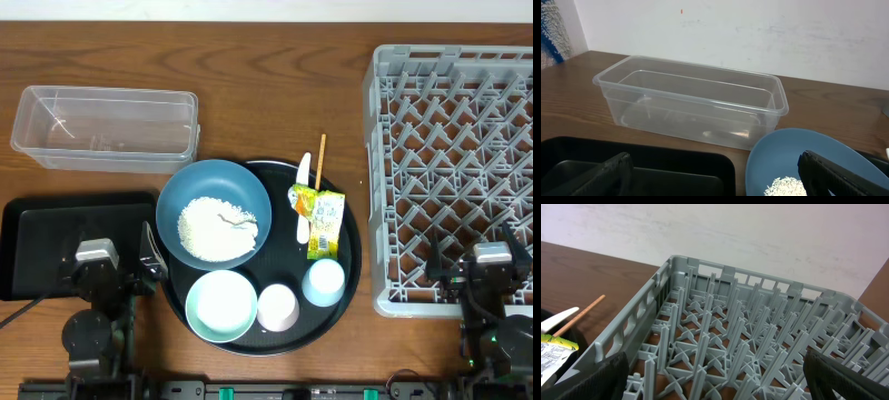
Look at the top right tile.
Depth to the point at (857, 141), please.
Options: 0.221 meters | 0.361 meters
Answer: 0.361 meters
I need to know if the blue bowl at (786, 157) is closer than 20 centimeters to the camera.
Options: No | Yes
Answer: No
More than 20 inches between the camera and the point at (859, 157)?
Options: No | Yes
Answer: No
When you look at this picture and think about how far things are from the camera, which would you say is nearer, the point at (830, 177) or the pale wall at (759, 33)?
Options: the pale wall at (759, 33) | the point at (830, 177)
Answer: the point at (830, 177)
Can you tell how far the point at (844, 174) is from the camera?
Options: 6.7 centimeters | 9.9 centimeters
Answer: 6.7 centimeters
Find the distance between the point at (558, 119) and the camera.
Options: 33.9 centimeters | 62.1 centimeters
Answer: 33.9 centimeters
